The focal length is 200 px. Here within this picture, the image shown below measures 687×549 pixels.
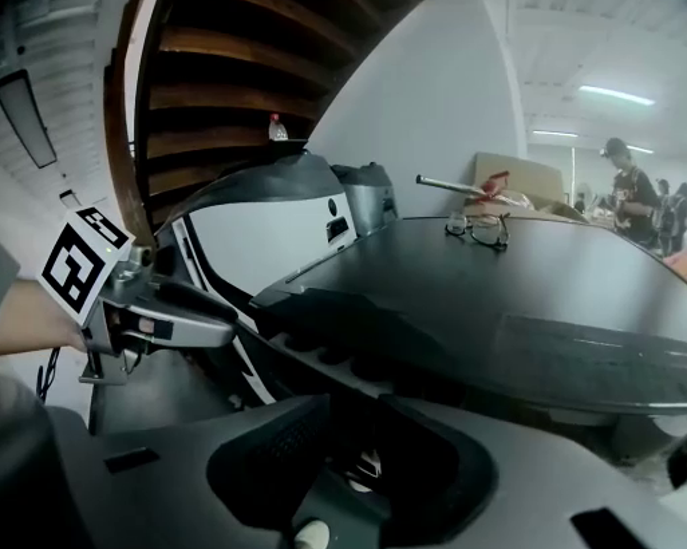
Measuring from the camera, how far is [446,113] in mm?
1077

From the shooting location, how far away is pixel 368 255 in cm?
28.3

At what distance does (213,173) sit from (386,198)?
122.8 cm

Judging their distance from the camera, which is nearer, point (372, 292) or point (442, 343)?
point (442, 343)

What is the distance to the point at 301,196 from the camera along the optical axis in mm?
492

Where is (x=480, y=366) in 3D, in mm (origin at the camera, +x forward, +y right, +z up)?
(89, 74, -49)

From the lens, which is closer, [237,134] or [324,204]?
[324,204]

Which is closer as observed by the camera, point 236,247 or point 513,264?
point 513,264

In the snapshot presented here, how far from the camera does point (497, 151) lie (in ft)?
3.406

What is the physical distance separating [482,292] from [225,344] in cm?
24.8

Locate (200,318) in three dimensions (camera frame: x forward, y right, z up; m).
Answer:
(0.167, -0.136, -0.039)

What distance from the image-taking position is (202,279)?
1.736ft

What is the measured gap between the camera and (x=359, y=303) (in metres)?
0.159

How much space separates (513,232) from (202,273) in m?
0.748

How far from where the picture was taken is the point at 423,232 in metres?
0.389

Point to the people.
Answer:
(630, 202)

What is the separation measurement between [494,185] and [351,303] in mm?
888

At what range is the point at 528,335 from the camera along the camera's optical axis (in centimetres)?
9.6
